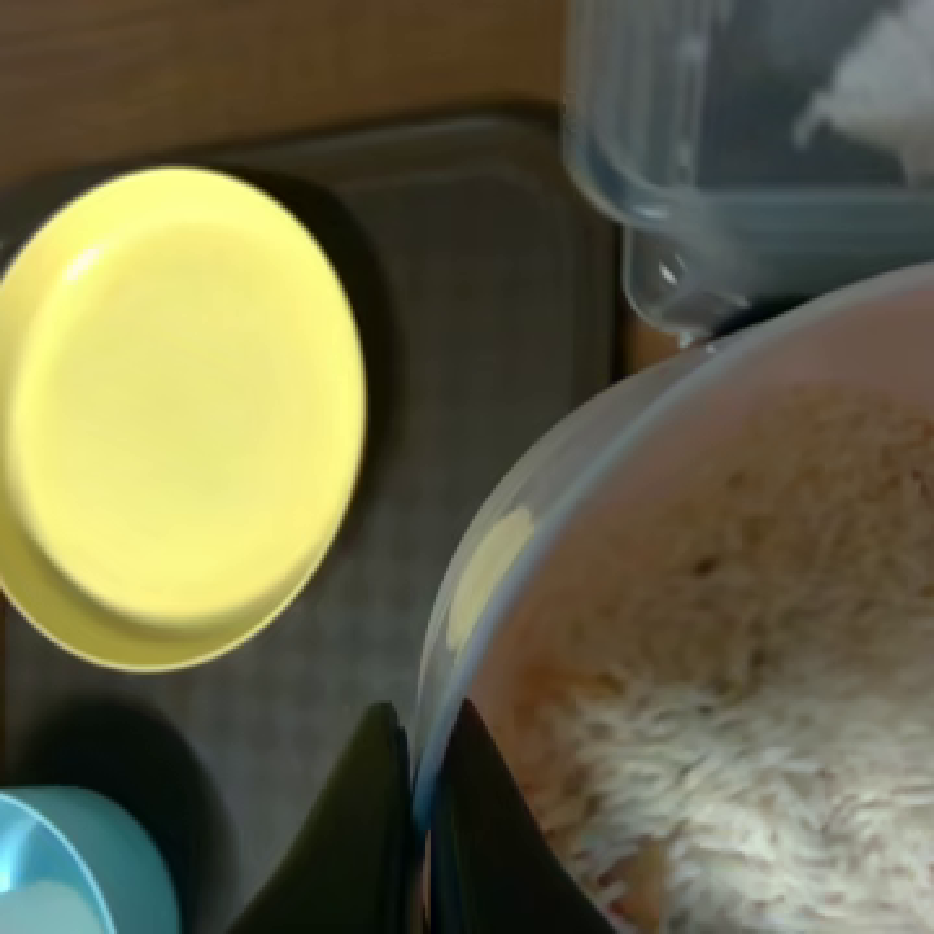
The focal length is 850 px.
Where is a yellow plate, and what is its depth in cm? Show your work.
Pixel: (164, 387)
Edges: (162, 169), (162, 668)
Apparent size = 668 − 169 = 499 px
True size ≈ 18.5 cm
Distance from the camera = focal length × true size ÷ apparent size = 850 × 18.5 ÷ 499 = 31.5 cm
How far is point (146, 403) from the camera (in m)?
0.332
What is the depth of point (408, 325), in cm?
29.3
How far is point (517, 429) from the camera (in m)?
0.276
